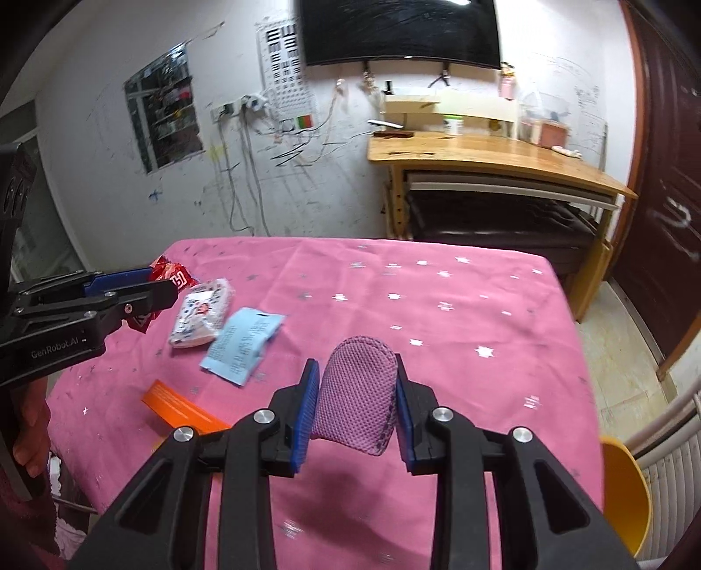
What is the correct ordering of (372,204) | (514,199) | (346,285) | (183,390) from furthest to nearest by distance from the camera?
(372,204) → (514,199) → (346,285) → (183,390)

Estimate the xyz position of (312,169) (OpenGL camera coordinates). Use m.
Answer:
(-0.215, 0.716, -1.359)

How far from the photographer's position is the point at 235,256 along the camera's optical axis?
1.109 ft

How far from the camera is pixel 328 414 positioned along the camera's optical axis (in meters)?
0.098

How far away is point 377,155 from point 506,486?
828 mm

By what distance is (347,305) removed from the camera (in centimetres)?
24.5

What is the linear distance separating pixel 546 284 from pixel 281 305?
0.277 meters

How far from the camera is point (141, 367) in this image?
0.676ft

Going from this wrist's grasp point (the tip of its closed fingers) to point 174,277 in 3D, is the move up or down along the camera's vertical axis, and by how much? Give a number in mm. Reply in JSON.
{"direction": "up", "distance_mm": 51}

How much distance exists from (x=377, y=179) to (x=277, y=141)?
1.957ft

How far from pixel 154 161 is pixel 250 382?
76.30 inches

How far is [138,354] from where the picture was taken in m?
0.220

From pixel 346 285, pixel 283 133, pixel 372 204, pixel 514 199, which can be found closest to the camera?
pixel 346 285

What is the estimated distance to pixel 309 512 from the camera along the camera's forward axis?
4.66 inches

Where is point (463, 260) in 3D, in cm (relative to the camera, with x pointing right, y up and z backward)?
(12.3, 4.2, -27.6)

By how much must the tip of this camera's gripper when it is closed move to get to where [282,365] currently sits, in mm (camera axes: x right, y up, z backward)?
(-55, -15, -73)

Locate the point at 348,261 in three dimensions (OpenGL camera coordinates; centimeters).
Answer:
(-0.3, 4.2, -29.6)

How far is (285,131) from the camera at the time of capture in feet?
3.967

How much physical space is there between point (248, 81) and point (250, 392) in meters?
1.544

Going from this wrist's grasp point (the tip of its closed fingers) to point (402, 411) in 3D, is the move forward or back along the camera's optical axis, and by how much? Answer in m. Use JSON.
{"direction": "back", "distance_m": 0.045}

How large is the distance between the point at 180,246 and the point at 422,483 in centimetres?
47.7

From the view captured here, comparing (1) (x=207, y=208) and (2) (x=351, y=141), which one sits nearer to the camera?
(2) (x=351, y=141)

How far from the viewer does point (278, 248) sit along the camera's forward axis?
33.7 cm

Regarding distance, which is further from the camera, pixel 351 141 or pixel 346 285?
pixel 351 141

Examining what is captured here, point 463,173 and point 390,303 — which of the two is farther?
point 463,173

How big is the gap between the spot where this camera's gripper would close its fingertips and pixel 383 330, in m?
0.093

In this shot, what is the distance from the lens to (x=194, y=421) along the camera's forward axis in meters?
0.141
